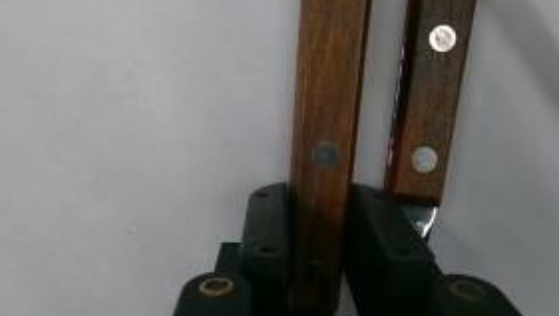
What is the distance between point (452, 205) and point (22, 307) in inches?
4.38

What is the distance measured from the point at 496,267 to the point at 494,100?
0.137ft

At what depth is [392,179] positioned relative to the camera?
0.311ft

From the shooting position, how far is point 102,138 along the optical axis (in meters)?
0.105

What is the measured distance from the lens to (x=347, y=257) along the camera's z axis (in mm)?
87

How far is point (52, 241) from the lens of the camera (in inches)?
4.16

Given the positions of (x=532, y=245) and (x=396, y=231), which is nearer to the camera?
(x=396, y=231)

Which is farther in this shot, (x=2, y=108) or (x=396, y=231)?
(x=2, y=108)

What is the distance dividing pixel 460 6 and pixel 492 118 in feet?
0.091

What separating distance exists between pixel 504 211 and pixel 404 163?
0.032 metres

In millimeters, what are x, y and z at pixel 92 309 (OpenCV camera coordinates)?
(-47, 38, 106)

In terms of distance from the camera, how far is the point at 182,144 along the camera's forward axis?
4.13 inches

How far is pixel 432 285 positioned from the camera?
2.64 inches

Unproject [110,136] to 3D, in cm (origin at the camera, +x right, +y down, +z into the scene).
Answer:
(-4.1, -0.5, 10.5)

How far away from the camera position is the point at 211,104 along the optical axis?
10.5cm

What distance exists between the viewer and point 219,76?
0.343 feet

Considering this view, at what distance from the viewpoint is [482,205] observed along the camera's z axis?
107mm

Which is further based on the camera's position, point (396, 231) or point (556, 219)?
point (556, 219)

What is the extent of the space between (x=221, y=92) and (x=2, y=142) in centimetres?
5.5

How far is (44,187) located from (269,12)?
0.069m

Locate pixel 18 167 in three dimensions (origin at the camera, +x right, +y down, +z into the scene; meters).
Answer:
(-0.064, 0.003, 0.105)
